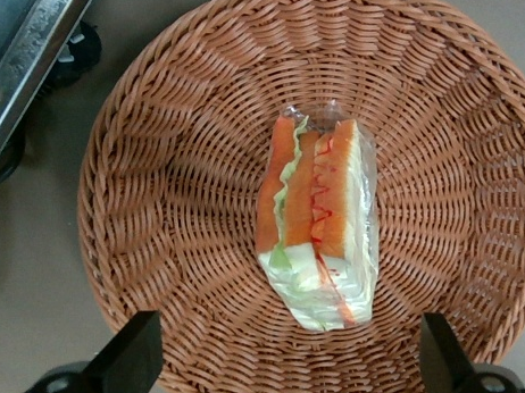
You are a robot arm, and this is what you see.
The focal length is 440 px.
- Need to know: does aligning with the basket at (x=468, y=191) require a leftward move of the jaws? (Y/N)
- N.
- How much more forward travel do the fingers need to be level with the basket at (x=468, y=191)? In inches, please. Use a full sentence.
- The gripper's remaining advance to be level with the basket at (x=468, y=191) is 6.0 inches.
